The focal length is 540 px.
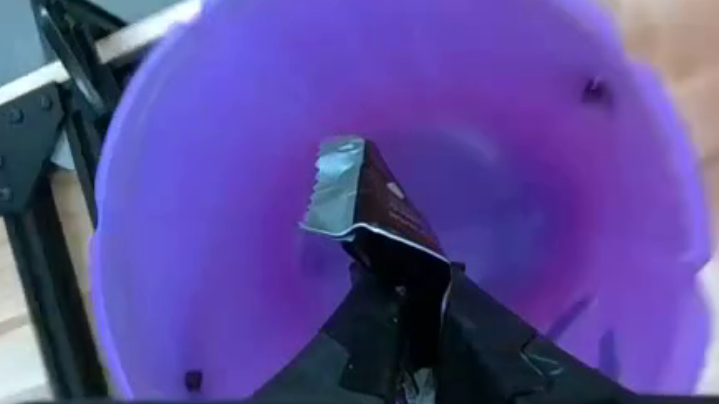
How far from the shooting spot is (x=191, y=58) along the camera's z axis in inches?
6.56

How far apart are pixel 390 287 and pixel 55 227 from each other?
29.0 centimetres

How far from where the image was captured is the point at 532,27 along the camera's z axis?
0.152m

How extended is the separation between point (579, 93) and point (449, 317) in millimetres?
107

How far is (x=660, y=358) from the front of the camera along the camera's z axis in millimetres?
138

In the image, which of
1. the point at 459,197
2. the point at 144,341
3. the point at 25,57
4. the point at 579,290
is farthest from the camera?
the point at 25,57

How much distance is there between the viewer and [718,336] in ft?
0.816

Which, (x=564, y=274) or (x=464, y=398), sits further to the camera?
(x=564, y=274)

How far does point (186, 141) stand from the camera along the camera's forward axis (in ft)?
0.614

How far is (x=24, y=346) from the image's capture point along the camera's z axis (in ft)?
1.070

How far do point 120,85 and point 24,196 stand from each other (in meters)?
0.084

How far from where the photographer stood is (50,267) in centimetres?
30.7

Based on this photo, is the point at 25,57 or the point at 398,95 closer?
the point at 398,95

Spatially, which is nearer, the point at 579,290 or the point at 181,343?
the point at 181,343

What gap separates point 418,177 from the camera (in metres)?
0.269

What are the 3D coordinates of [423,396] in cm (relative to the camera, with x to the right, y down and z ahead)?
(1.1, 3.4, 9.5)

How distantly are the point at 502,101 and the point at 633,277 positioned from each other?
0.083 metres

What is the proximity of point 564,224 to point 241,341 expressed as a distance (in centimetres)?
14.5

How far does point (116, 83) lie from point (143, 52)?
2.3 centimetres

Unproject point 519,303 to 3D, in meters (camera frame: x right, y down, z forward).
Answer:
(0.075, 0.047, 0.250)

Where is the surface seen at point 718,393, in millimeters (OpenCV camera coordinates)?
(168, 90, 249)

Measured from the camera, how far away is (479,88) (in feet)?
0.705

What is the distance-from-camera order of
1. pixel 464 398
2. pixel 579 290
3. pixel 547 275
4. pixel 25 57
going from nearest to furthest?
pixel 464 398 → pixel 579 290 → pixel 547 275 → pixel 25 57
